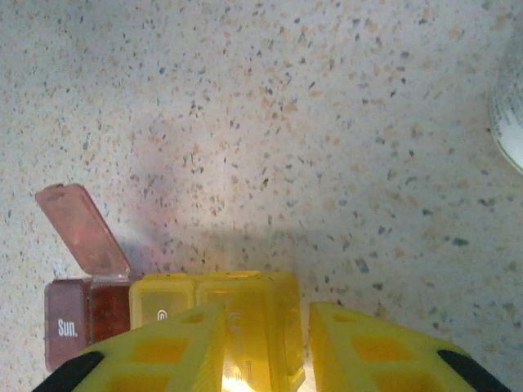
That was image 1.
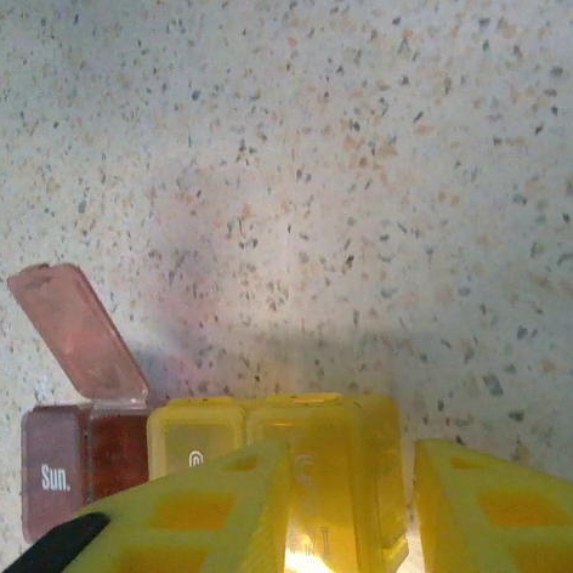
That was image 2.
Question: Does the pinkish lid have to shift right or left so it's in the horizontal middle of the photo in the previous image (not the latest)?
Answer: right

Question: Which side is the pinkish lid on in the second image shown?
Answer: left

